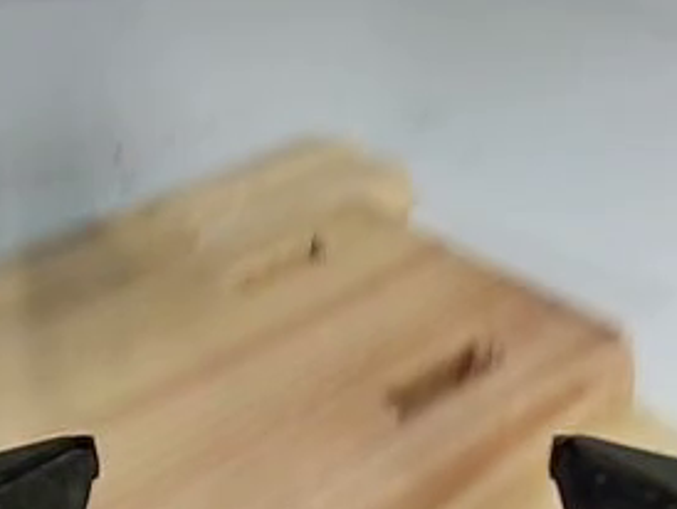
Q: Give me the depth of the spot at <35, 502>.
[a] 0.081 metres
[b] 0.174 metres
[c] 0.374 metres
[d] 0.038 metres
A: [a]
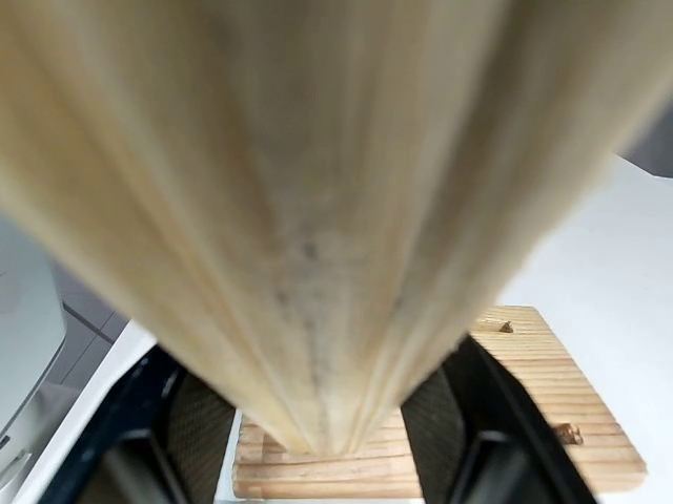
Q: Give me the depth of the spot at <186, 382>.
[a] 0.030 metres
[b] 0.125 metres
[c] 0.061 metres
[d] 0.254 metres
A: [c]
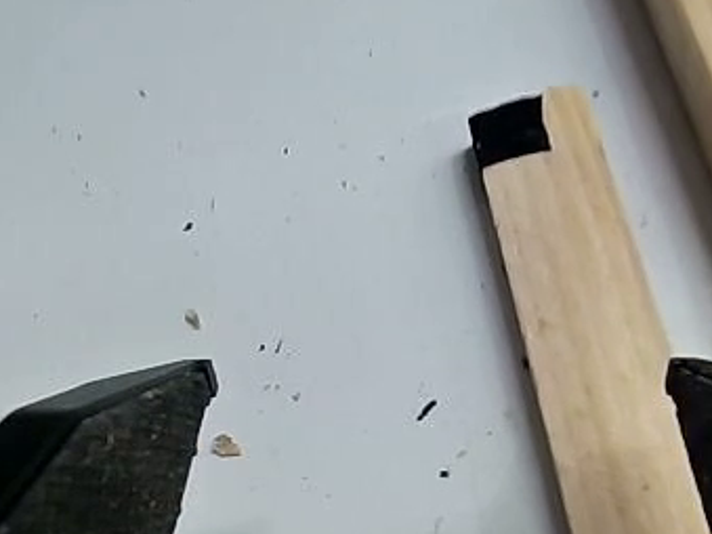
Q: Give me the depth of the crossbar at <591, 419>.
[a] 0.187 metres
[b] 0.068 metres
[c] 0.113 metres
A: [c]
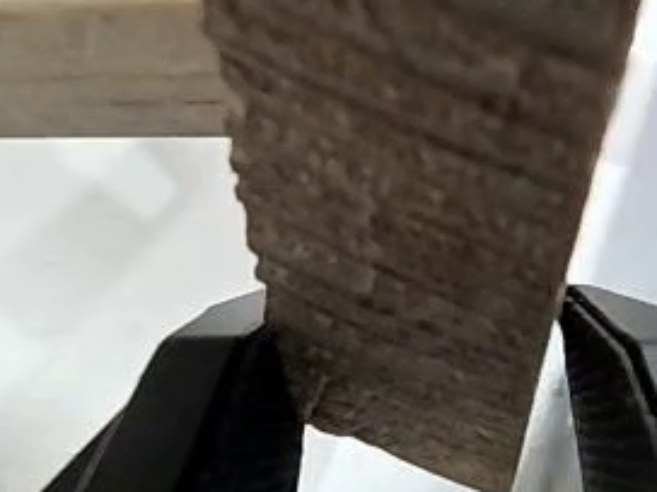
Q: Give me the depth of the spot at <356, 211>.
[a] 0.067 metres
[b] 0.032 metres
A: [a]
